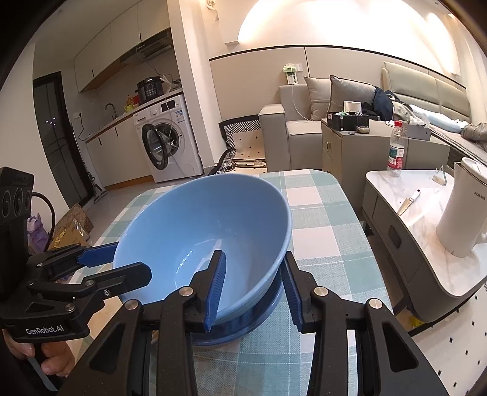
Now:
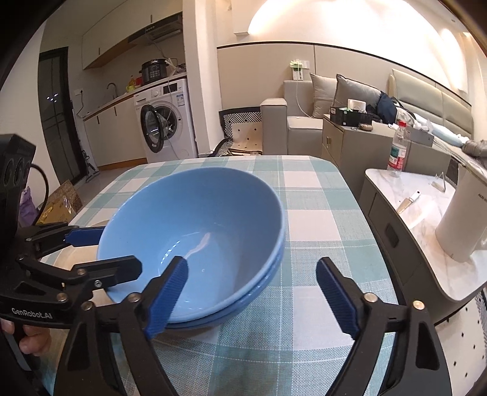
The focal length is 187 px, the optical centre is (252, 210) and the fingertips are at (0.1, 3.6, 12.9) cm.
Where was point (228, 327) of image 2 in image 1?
[247, 338]
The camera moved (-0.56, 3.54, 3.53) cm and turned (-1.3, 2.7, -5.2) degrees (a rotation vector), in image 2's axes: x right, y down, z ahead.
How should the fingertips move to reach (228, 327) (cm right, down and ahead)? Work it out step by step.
Same point in image 1: (247, 338)
Lens distortion: too large to triangulate
Depth by eye: about 16.2 cm
Right of the camera: about -2.4 cm
Down from the camera: about 11.9 cm
Offset = (right, down, depth) - fingertips = (-2.4, 11.9, 16.2) - (0.1, 3.6, 12.9) = (-2.5, 8.3, 3.3) cm
Between the fingers? no
